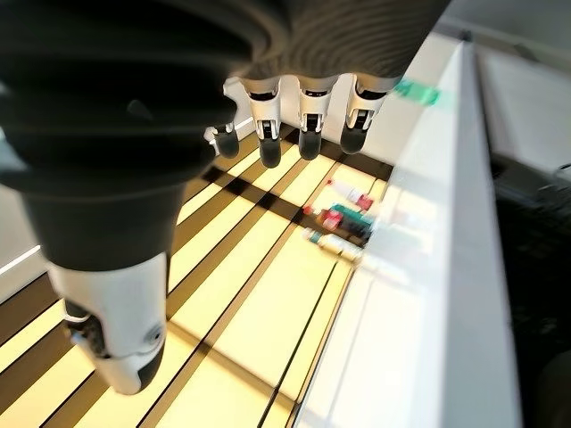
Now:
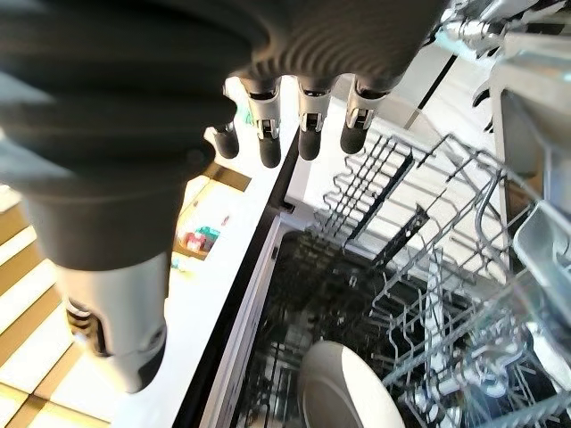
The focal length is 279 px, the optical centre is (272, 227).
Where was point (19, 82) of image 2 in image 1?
moved
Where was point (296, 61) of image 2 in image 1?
on the gripper
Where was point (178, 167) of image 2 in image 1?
on the gripper
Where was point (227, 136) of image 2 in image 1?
on the gripper
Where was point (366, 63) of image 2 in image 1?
on the gripper
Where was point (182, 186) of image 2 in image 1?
on the gripper
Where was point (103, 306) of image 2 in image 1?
on the gripper
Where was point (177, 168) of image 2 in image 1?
on the gripper
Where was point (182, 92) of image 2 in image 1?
on the gripper
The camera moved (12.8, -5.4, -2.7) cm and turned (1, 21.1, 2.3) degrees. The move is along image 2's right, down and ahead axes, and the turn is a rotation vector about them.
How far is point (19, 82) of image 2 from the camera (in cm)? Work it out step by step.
In image 1: it moved, so can't triangulate
Depth by eye ≈ 4.4 cm
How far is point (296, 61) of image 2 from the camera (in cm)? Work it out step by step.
In image 1: it moves with the camera, so can't triangulate
Depth by eye ≈ 7.8 cm
